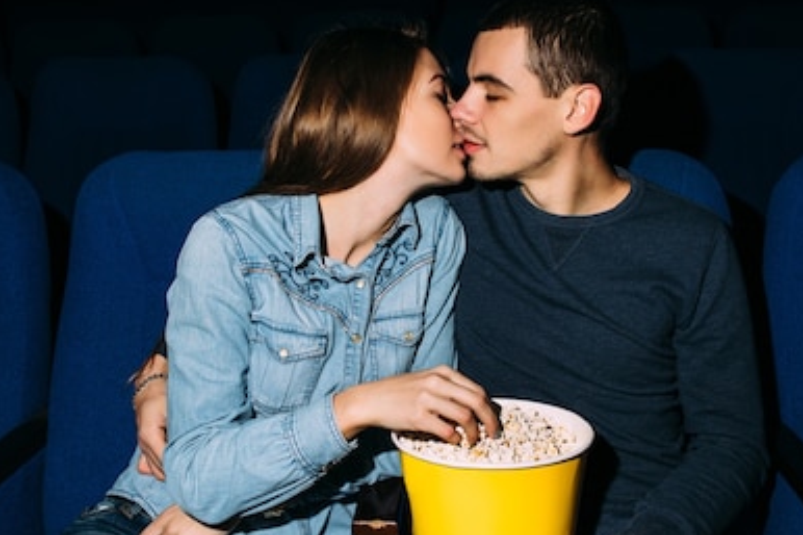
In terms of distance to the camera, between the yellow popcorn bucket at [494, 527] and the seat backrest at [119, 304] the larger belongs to the seat backrest.
